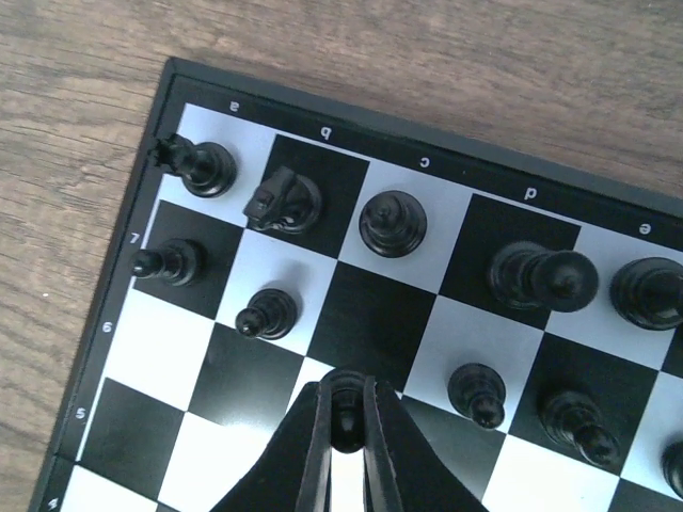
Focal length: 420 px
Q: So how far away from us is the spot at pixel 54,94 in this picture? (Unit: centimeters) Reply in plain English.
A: The camera is separated from the spot at pixel 54,94 by 16cm.
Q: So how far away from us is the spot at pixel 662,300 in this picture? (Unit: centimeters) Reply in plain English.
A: The camera is separated from the spot at pixel 662,300 by 10cm.
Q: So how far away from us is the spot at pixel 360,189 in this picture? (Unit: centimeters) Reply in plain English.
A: The camera is separated from the spot at pixel 360,189 by 13cm.
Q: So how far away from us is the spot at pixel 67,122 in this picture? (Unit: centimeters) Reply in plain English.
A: The camera is separated from the spot at pixel 67,122 by 16cm.
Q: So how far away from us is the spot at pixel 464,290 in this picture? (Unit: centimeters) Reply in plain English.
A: The camera is separated from the spot at pixel 464,290 by 12cm.
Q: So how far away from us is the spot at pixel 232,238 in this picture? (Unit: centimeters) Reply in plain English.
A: The camera is separated from the spot at pixel 232,238 by 13cm.
